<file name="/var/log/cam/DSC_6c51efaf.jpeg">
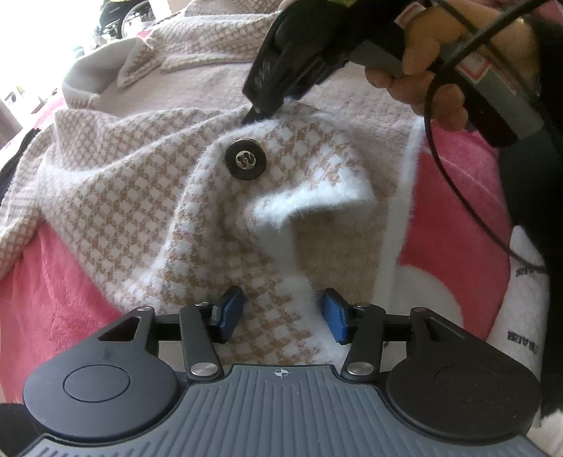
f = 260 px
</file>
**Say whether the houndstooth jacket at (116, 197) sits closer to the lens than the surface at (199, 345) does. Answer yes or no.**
no

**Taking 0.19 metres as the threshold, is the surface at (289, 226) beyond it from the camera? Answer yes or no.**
no

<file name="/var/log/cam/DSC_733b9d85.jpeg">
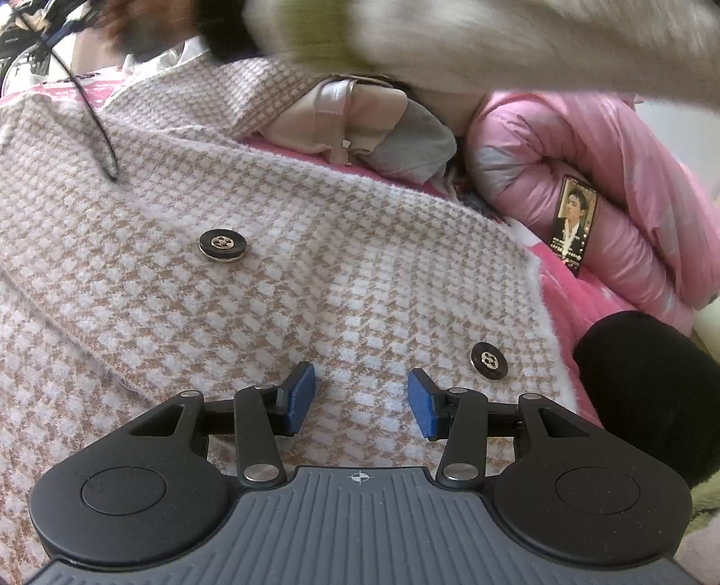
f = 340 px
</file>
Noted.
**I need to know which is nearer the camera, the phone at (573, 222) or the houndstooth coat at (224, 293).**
the houndstooth coat

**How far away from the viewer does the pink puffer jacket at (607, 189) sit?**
around 0.433 metres

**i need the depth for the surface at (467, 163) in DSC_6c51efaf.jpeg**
around 0.178 metres

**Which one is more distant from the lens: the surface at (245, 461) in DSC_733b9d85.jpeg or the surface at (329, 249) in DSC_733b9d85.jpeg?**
the surface at (329, 249) in DSC_733b9d85.jpeg

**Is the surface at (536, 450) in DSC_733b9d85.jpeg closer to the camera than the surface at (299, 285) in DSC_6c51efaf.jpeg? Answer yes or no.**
yes

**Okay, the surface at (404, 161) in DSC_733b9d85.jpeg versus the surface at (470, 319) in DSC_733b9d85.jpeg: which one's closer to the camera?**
the surface at (470, 319) in DSC_733b9d85.jpeg

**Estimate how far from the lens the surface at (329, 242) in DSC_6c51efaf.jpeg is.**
around 0.150 metres

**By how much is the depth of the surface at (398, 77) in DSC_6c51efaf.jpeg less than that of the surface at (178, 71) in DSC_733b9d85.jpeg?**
0.158 metres

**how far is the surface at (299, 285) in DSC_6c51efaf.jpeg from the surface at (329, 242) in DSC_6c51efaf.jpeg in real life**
around 0.031 metres

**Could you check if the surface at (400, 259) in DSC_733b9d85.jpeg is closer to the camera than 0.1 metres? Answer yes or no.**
no

